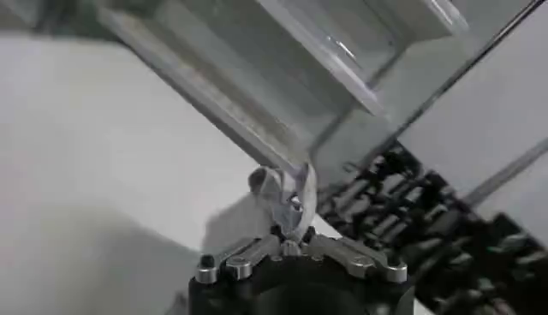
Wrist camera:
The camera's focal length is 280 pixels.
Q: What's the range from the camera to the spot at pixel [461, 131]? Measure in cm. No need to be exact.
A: around 162 centimeters
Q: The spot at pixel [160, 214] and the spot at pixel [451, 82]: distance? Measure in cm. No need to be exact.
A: around 86 centimeters
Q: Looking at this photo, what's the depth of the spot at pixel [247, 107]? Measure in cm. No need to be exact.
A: around 117 centimeters
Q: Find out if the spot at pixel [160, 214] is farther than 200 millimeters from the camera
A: yes
